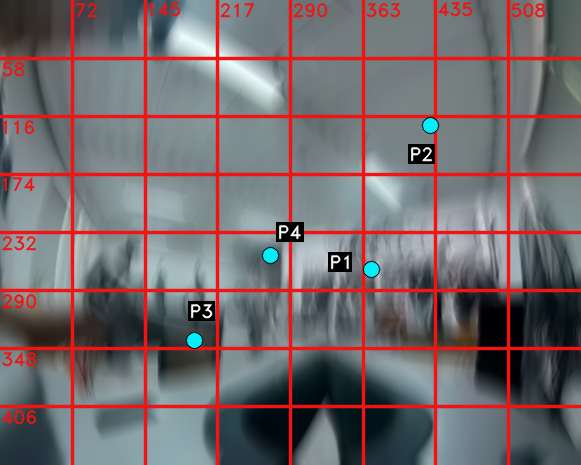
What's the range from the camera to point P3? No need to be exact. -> 29 cm
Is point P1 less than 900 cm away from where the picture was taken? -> Yep
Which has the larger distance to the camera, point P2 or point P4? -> Point P4
